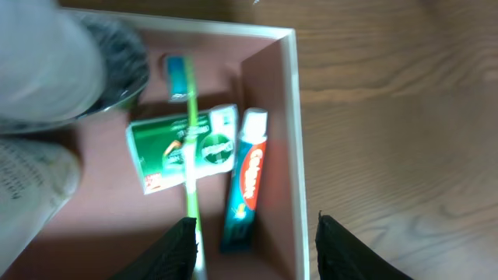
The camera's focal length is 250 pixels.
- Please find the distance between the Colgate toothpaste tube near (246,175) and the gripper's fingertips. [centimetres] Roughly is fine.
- About 12 cm from the Colgate toothpaste tube near (246,175).
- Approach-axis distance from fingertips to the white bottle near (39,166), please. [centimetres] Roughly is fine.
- Around 4 cm to go.
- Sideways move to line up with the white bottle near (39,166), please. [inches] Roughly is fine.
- 4 in to the left, roughly.
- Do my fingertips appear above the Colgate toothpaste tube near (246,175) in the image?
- No.
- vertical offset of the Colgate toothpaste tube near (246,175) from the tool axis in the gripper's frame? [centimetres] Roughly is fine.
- In the gripper frame, the vertical correction needed to align with the Colgate toothpaste tube near (246,175) is 5 cm down.
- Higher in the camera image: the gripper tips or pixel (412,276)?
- The gripper tips are higher in the camera image.
